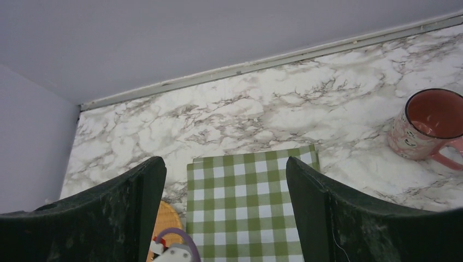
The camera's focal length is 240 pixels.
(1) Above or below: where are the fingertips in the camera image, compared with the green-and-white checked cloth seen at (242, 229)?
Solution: Above.
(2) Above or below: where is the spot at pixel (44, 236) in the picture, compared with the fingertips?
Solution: Below.
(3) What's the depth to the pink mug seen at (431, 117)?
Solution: 16.1 inches.
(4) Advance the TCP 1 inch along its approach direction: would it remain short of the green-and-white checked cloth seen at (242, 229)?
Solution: Yes.
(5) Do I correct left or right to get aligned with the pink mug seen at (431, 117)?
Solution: Right.
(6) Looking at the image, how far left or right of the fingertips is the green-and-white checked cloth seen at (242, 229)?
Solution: Right: 1.0 inches.
